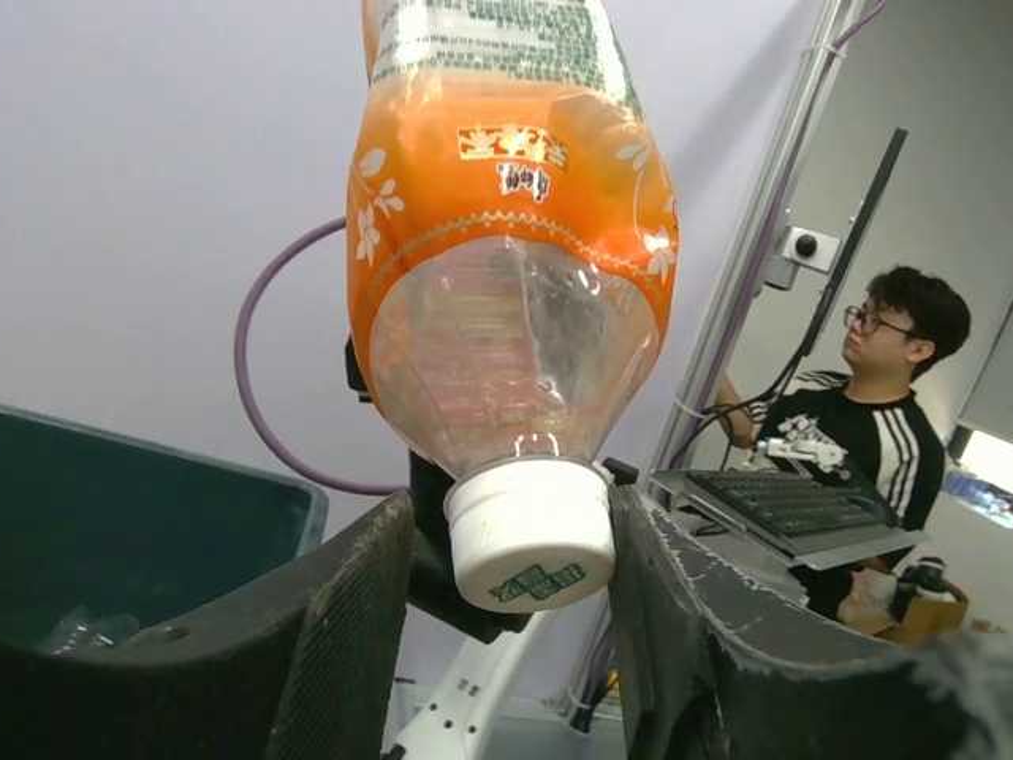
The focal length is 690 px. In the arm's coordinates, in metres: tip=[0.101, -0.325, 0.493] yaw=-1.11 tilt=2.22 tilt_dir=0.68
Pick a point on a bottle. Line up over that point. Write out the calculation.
Bottle: pixel (513, 228)
Going straight down, the gripper lands at: (519, 495)
Error right in the picture ≈ -0.017 m
Error up in the picture ≈ -0.002 m
Picture right, in the arm's axes = (cos(yaw), sin(yaw)) = (cos(-1.11), sin(-1.11)) = (0.445, -0.896)
Picture up, in the arm's axes = (-sin(yaw), cos(yaw)) = (0.896, 0.445)
Move = error right × picture right + error up × picture up = -0.017 × (0.445, -0.896) + (-0.002) × (0.896, 0.445) = (-0.009, 0.014) m
Goal = tip + move = (0.101, -0.325) + (-0.009, 0.014) = (0.092, -0.311) m
Distance to move = √((-0.009)² + 0.014²) = 0.017 m
Lined up already (within 0.02 m)? 0.017 < 0.02, so yes
